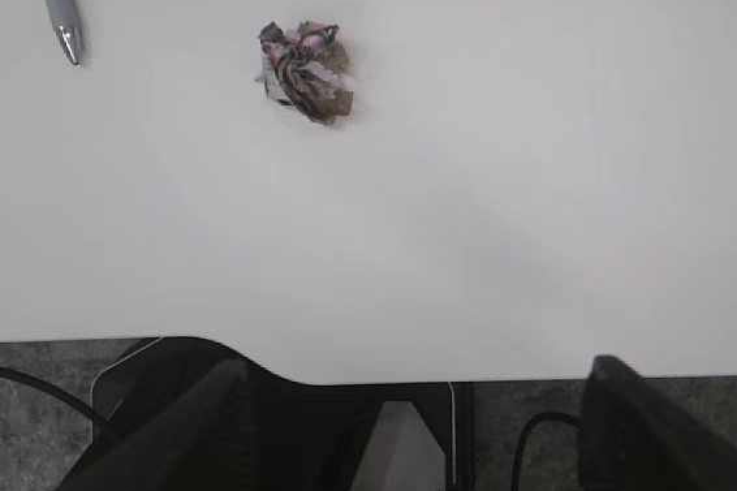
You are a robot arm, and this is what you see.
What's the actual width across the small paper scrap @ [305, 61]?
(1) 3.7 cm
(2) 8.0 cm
(1) 3.7 cm
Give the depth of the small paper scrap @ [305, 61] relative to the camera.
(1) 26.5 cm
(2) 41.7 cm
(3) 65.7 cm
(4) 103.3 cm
(1) 26.5 cm
